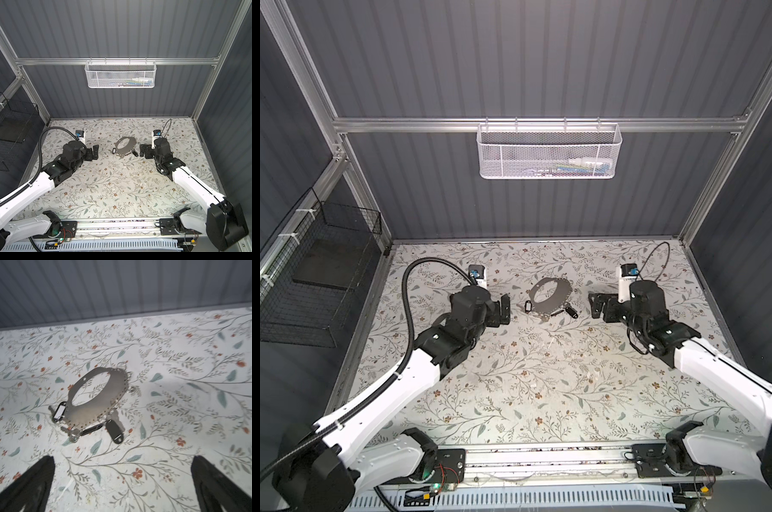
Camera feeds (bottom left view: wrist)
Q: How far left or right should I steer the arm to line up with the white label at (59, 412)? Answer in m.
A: 0.147 meters to the left
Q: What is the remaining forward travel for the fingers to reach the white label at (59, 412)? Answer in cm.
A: 20.8 centimeters
